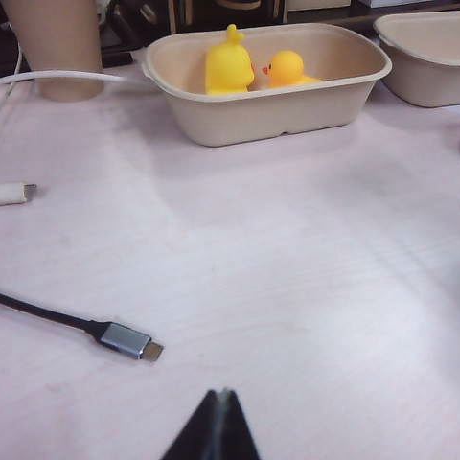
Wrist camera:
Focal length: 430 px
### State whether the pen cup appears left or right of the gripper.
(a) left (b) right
(a)

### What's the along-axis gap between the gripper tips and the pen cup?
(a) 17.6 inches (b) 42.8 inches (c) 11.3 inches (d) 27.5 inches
(c)

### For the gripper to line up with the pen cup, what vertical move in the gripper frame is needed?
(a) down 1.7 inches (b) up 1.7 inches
(b)

